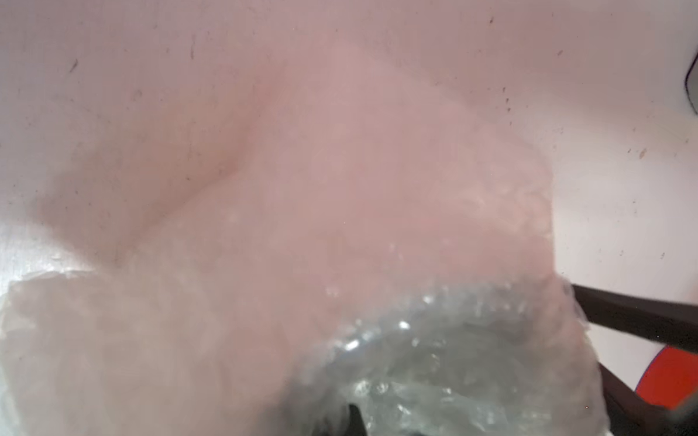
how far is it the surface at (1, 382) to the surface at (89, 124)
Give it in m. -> 0.085
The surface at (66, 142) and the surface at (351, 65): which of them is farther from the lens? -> surface at (351, 65)
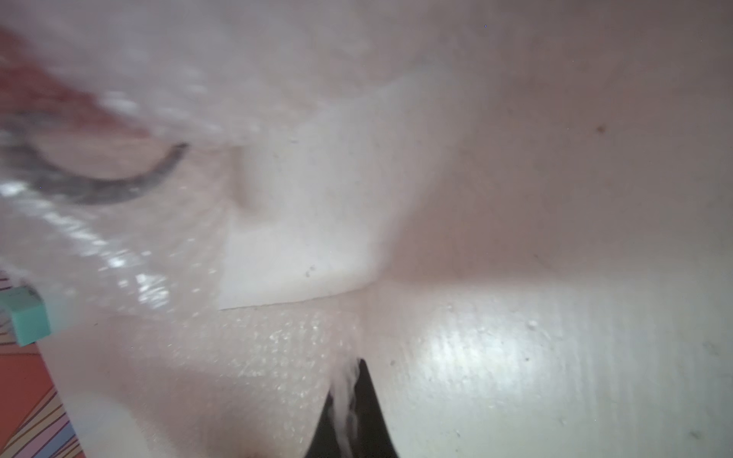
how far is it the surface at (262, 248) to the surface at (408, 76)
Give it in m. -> 0.114
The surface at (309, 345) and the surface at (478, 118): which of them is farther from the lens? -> surface at (309, 345)
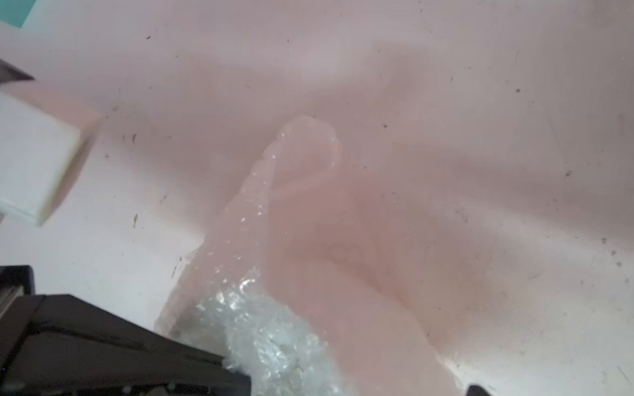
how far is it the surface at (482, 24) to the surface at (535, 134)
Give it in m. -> 0.064
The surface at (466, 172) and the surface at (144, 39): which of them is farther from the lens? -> surface at (144, 39)
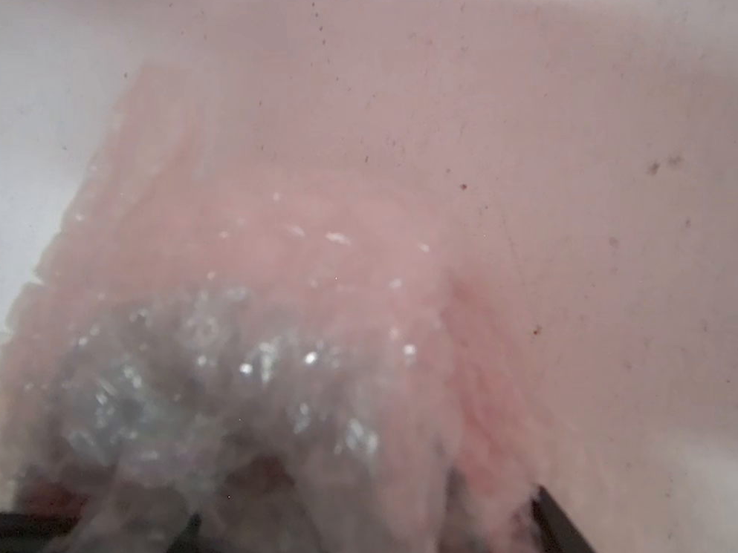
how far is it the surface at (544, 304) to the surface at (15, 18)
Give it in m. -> 0.252
